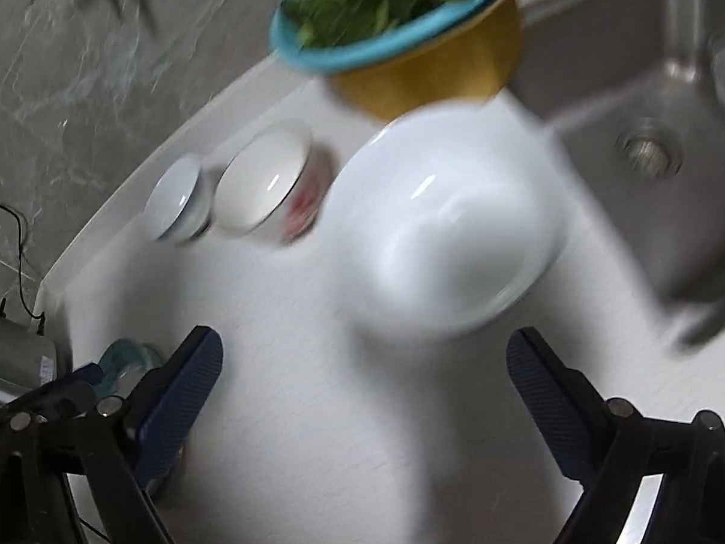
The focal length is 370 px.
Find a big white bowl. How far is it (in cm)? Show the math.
Pixel: (446, 215)
Opposite edges: (420, 108), (467, 330)
Size in pixels = sqrt((467 - 420)**2 + (330 - 108)**2) = 227 px
Actual size ~ 15.7 cm
Depth = focal length * actual size / size in pixels = 370 * 15.7 / 227 = 25.6 cm
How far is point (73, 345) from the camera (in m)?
0.54
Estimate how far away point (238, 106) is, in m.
0.49
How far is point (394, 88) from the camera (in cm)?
30.4
